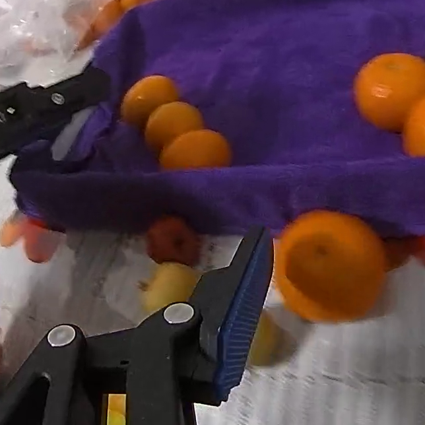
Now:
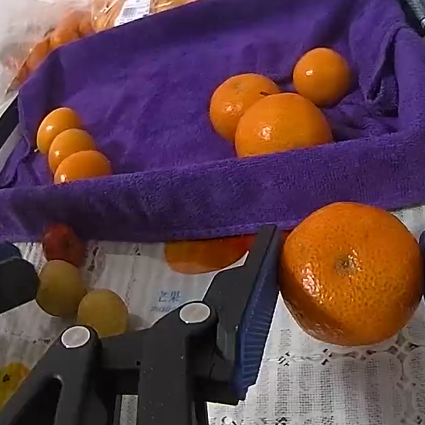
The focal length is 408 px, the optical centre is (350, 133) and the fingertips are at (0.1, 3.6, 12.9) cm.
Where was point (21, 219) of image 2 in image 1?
[112, 207]
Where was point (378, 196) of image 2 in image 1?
out of view
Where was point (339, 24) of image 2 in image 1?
out of view
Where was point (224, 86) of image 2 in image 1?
[372, 65]
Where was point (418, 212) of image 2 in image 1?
out of view
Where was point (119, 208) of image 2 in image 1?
[255, 203]
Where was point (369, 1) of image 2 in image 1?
out of view
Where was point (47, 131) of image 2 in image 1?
[137, 102]
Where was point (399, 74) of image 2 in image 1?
out of view
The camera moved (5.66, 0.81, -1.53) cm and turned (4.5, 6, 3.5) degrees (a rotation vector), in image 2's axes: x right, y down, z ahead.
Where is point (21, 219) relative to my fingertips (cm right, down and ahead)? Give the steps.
Match in image 1: (112, 207)
Lens distortion: too large to triangulate
Depth by eye ≈ 17.5 cm
Right of the camera ≈ -19.0 cm
Down from the camera ≈ 5.0 cm
Offset = (right, down, depth) - fingertips = (-19.0, 5.0, 17.5) - (0.1, 3.6, 12.9) = (-19.1, 1.4, 4.6) cm
Between the fingers? no
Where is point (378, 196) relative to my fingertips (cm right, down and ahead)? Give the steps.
Match in image 1: out of view, so can't triangulate
Depth by eye ≈ 16.3 cm
Right of the camera = (x - centre x) · depth / focal length = (378 - 350) · 16.3 / 408 = 1.1 cm
Down from the camera = (y - centre y) · depth / focal length = (196 - 133) · 16.3 / 408 = 2.5 cm
Offset = (right, down, depth) - fingertips = (1.1, 2.5, 16.3) - (0.1, 3.6, 12.9) = (1.0, -1.1, 3.4) cm
Between the fingers? no
